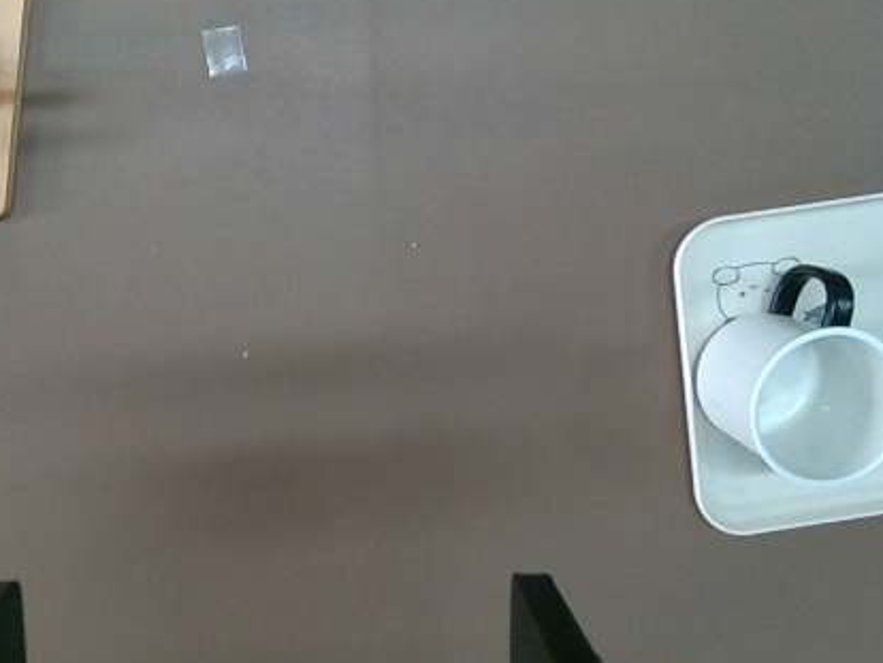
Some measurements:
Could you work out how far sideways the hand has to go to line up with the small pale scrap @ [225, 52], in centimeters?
Left 5.3 centimeters
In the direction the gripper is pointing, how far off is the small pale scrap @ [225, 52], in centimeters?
37.5 centimeters
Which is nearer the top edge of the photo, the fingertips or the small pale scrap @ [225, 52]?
The small pale scrap @ [225, 52]
